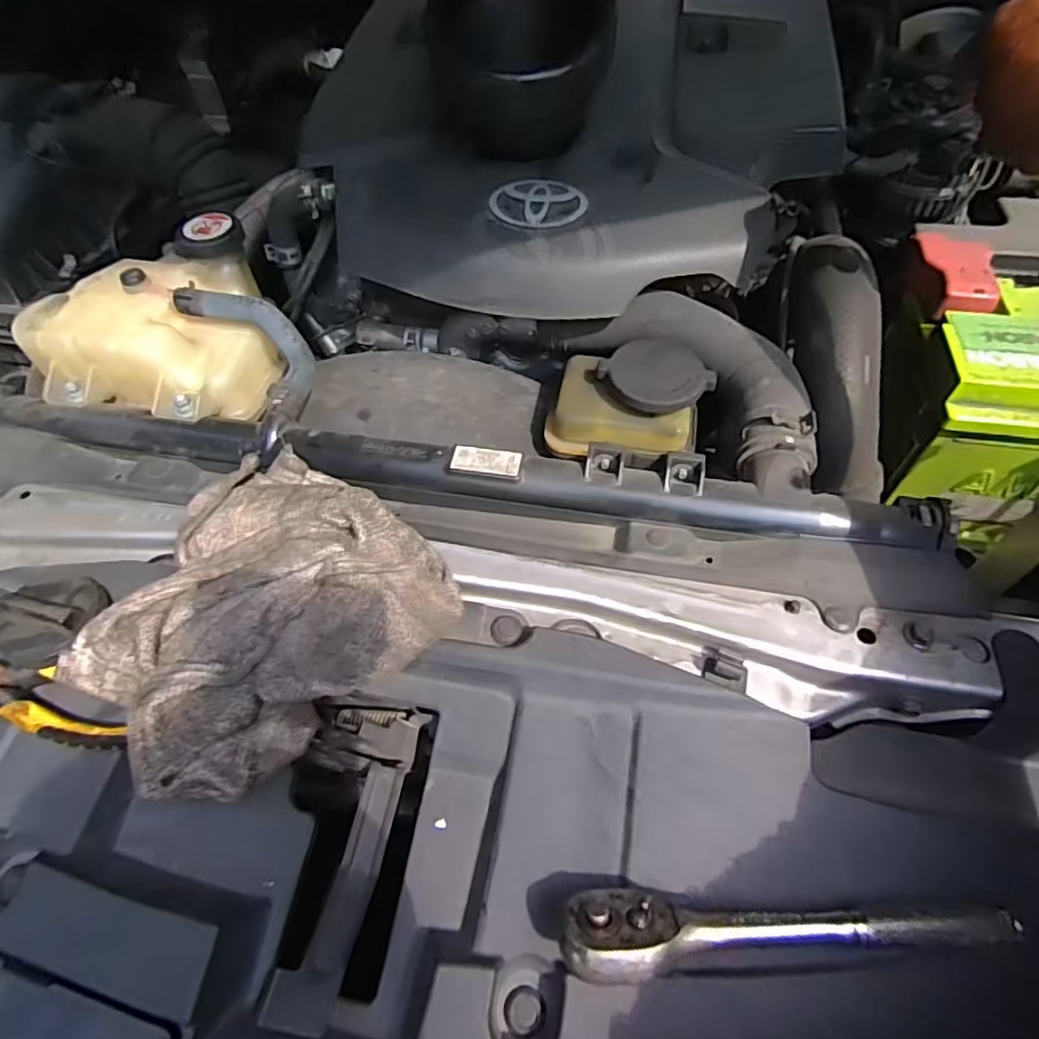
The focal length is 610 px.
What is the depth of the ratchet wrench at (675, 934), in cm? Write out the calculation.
Edges: (561, 934), (1021, 934)
Physical size across the line of sight ≈ 19.9 cm
Size in the image = 1021 - 561 = 460 px
Depth = focal length × physical size / size in the image = 610 × 19.9 / 460 = 26.4 cm
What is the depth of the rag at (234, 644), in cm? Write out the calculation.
Edges: (137, 795), (433, 547)
Physical size across the line of sight ≈ 21.9 cm
Size in the image = √((433 - 137)² + (795 - 547)²) = 386 px
Depth = focal length × physical size / size in the image = 610 × 21.9 / 386 = 34.6 cm
